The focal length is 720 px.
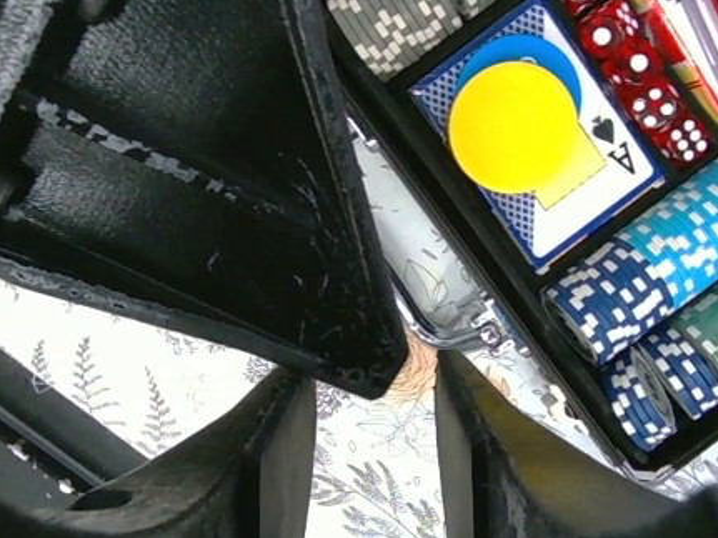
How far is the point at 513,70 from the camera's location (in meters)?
0.27

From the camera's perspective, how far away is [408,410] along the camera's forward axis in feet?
1.08

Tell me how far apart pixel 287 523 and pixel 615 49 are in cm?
24.4

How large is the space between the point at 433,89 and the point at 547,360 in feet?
0.39

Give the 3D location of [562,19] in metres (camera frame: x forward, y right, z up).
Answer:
(0.286, 0.082, 0.100)

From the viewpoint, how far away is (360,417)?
32.9cm

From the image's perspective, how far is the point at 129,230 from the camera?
0.11m

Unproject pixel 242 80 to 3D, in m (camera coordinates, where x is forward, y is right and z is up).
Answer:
(0.109, -0.017, 0.028)

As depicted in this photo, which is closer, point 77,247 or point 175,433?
point 77,247

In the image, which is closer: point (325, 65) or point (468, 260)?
point (325, 65)

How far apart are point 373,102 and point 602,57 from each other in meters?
0.10

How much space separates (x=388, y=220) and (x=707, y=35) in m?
0.15

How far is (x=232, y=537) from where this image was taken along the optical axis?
0.07 m

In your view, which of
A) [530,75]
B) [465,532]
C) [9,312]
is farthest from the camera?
[9,312]

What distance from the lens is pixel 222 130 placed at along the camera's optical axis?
11.1 centimetres

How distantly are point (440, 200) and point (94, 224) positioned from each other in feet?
0.61

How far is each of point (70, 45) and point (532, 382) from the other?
10.64 inches

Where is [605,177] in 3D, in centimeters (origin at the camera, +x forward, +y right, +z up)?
(29.0, 10.0, 3.7)

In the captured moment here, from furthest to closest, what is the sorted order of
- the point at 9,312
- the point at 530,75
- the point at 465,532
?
the point at 9,312 > the point at 530,75 > the point at 465,532

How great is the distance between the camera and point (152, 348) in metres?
0.32

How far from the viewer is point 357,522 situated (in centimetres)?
33.6

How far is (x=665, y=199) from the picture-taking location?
0.29 meters

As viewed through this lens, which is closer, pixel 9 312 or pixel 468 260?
pixel 468 260
